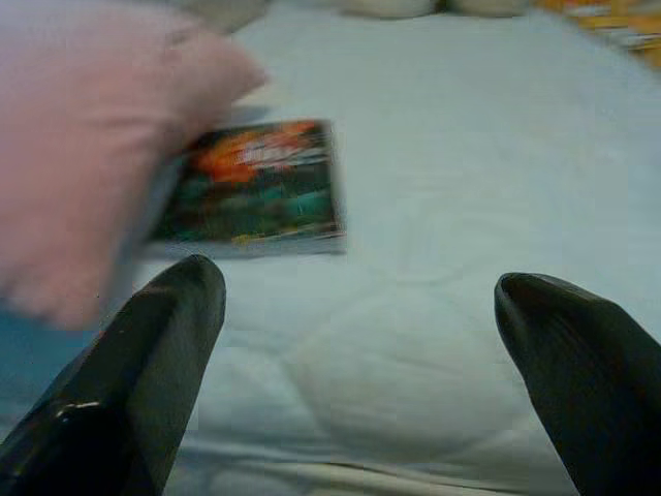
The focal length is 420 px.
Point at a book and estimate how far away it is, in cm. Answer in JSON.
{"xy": [259, 186], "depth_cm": 39.7}
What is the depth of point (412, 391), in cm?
29.1
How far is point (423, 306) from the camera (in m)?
0.312
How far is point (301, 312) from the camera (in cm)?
31.6
